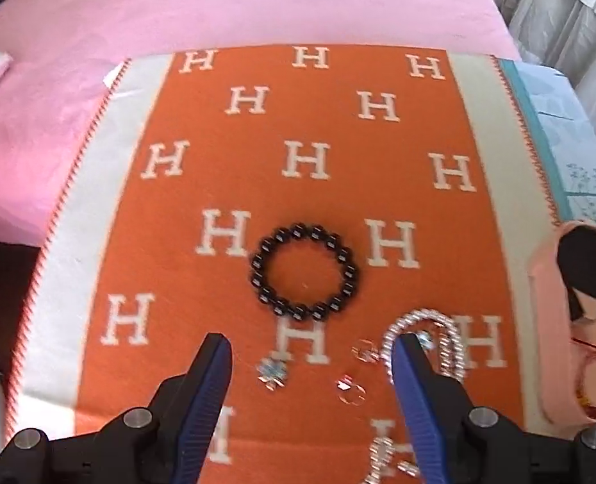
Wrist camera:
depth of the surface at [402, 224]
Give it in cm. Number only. 39.0
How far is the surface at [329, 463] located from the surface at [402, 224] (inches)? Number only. 9.4
